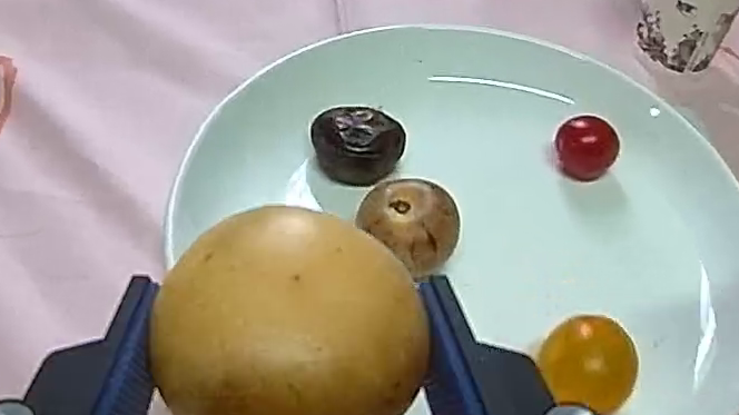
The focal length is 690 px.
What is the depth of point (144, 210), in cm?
29.9
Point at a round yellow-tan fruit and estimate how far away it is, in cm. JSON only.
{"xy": [287, 335], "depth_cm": 9.5}
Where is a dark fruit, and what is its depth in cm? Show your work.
Location: (360, 142)
Edge pixels: (312, 146), (405, 146)
Size in pixels = 405 − 312 = 93 px
Real size ≈ 4.1 cm
Distance from the camera = focal length × real size / size in pixels = 690 × 4.1 / 93 = 30.4 cm
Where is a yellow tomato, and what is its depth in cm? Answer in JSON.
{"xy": [588, 363], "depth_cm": 20.2}
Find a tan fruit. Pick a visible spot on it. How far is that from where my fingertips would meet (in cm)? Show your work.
Where the fingertips would meet: at (284, 294), depth ≈ 13.1 cm
Tan fruit: at (406, 226), depth ≈ 25.2 cm
Forward = object depth − fingertip depth = 25.2 − 13.1 = 12.1 cm
Right of the fingertips ≈ 4.6 cm
Down from the fingertips ≈ 0.7 cm
Total distance = √(forward² + right² + down²) = √(12.1² + 4.6² + 0.7²) = 13.0 cm
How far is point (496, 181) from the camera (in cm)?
30.9
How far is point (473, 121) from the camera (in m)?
0.334
